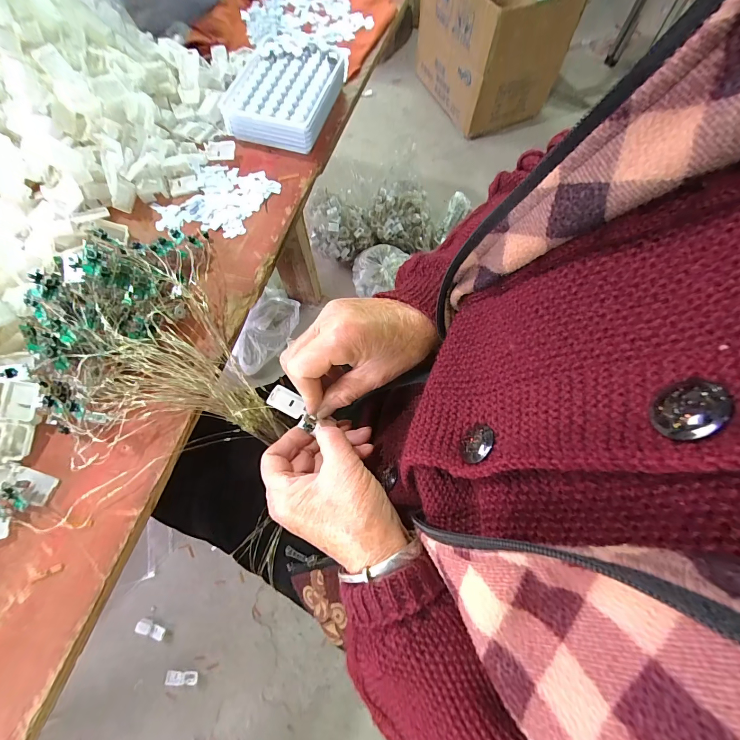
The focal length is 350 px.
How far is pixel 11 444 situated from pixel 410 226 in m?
0.88

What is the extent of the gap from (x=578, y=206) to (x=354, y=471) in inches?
7.10

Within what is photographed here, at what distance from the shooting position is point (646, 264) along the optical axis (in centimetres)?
14.1

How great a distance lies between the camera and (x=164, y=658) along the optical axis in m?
0.65

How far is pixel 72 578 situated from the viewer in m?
0.23

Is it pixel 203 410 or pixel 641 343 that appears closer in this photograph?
pixel 641 343

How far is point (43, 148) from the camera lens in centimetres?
29.4

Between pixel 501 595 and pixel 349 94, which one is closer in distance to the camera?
pixel 501 595

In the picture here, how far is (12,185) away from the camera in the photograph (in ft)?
1.06

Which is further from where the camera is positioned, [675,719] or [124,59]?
[124,59]

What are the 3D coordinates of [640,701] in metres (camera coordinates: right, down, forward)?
(0.077, 0.094, 0.099)

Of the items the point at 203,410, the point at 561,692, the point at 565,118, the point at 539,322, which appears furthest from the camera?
the point at 565,118

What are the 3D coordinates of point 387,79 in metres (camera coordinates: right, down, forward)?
(0.066, -1.071, 1.286)

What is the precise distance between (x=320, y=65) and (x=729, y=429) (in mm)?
464

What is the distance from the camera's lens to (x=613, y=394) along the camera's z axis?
0.13m

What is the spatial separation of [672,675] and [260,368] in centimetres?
84.0

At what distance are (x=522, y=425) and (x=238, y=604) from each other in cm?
76.6

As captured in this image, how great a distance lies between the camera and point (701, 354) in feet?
0.38

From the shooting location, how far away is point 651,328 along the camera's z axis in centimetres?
13.2

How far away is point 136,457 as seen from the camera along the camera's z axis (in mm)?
252

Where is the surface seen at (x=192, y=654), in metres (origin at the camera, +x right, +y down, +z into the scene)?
(-0.334, 0.535, 0.657)

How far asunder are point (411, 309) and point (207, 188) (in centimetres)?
25.5

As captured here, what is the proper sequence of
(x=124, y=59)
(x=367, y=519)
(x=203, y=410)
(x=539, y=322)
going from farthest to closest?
(x=124, y=59) → (x=203, y=410) → (x=367, y=519) → (x=539, y=322)
